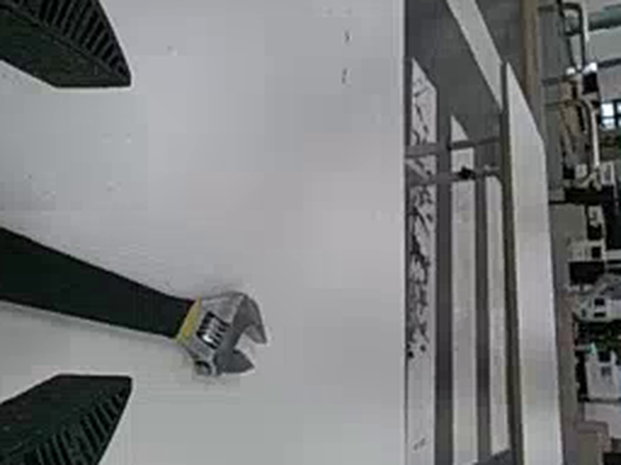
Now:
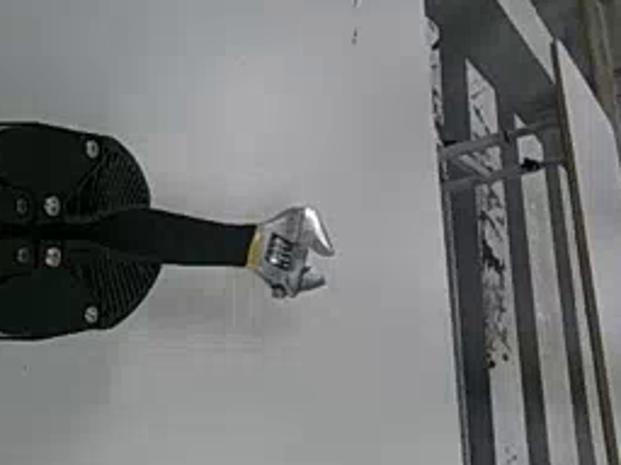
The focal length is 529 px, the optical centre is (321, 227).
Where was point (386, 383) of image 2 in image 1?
[350, 418]
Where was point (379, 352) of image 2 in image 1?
[346, 388]
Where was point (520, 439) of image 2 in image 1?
[428, 426]
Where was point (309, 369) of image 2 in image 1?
[288, 413]
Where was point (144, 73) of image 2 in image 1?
[160, 128]
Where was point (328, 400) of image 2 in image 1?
[302, 441]
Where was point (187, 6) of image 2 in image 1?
[202, 53]
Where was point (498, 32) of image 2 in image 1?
[444, 33]
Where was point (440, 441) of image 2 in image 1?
out of view
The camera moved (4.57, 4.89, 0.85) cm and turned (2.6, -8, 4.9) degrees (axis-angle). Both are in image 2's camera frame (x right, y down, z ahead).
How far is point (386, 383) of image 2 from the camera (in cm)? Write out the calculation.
In image 1: (350, 418)
Lens distortion: small
Corrected for the turn = (350, 418) rotated by (-2.6, 8, -4.9) degrees = (444, 443)
Disparity in y = 443 - 383 = 60 px
Pixels from centre = 443 - 227 = 216 px
Depth = (focal length * move down - pixels from centre * move ahead) / disparity = (529 * 4.89 - 216 * 0.85) / 60 = (2586.81 - 183.6) / 60 = 2403.21 / 60 = 40.1 cm
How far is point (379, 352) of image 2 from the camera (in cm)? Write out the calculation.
In image 1: (346, 388)
Lens distortion: small
Corrected for the turn = (346, 388) rotated by (-2.6, 8, -4.9) degrees = (437, 412)
Disparity in y = 412 - 352 = 60 px
Pixels from centre = 412 - 227 = 185 px
Depth = (focal length * move down - pixels from centre * move ahead) / disparity = (529 * 4.89 - 185 * 0.85) / 60 = (2586.81 - 157.25) / 60 = 2429.56 / 60 = 40.5 cm
